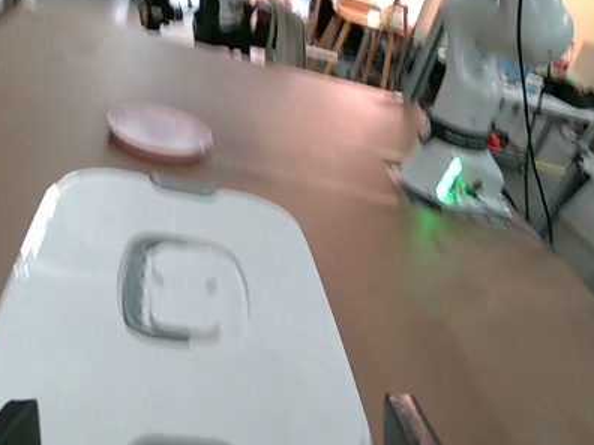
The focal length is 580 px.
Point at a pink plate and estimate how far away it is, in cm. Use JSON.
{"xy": [155, 132], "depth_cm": 101.1}
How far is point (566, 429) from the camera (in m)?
0.650
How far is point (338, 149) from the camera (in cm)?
127.4
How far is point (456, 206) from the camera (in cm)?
111.4
